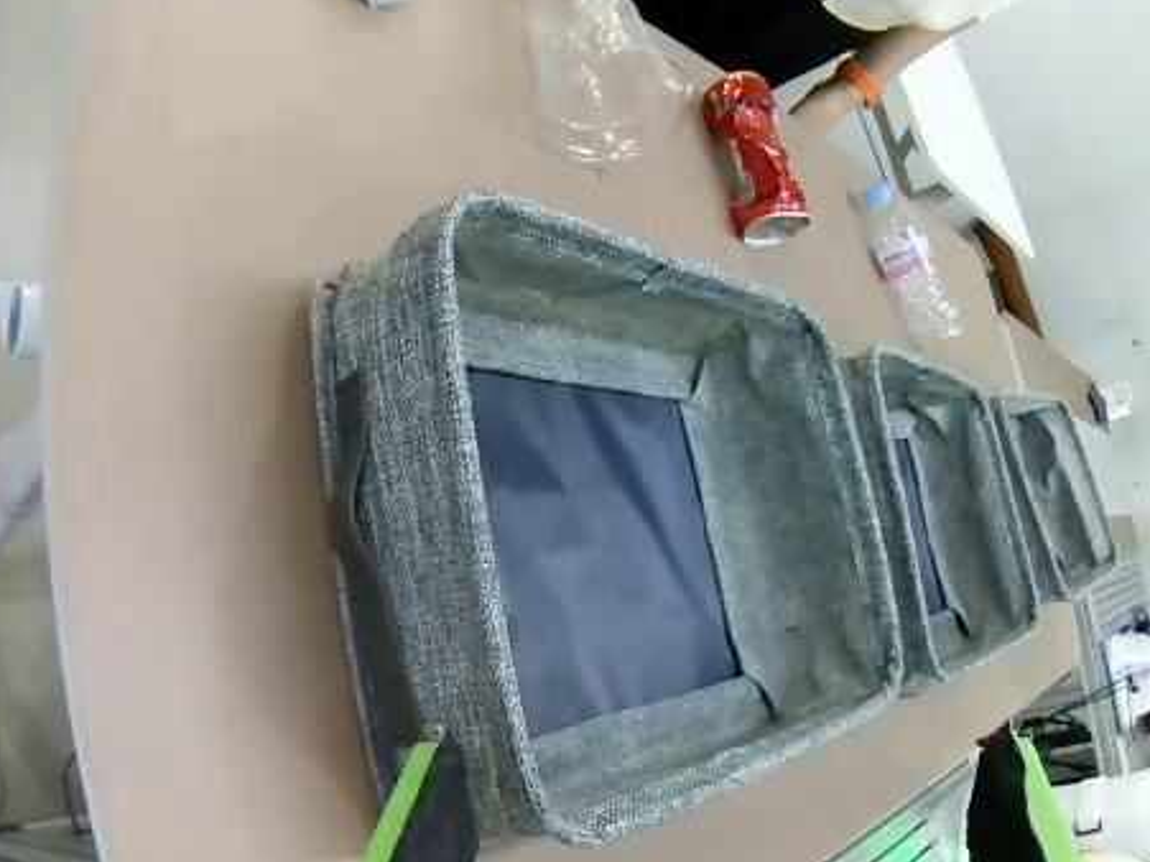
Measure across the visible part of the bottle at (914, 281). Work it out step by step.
Physical span ≈ 16.8 cm
Endpoints: (875, 184), (938, 340)
Span in pixels = sqrt((938 - 875)^2 + (340 - 184)^2) = 168 px
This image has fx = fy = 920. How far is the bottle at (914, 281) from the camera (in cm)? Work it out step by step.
Depth = focal length * physical span / span in pixels = 920 * 16.8 / 168 = 92.0 cm
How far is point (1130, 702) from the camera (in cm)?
198.9
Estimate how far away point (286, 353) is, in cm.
32.9
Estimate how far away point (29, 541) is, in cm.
88.5
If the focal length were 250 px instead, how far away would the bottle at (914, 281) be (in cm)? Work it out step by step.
Depth = focal length * physical span / span in pixels = 250 * 16.8 / 168 = 25.0 cm
